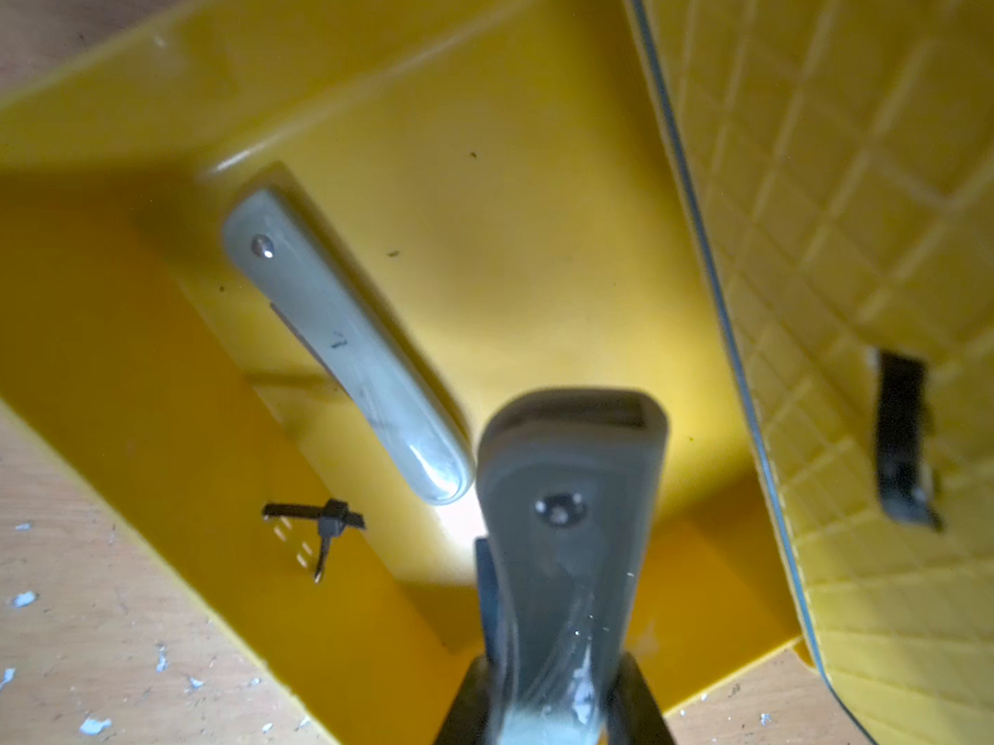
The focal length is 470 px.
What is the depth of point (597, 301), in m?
0.161
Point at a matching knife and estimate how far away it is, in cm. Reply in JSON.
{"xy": [345, 350], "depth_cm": 14.2}
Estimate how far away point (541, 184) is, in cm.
14.6
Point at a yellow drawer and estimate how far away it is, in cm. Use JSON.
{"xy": [76, 315], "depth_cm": 9.6}
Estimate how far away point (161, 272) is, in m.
0.129
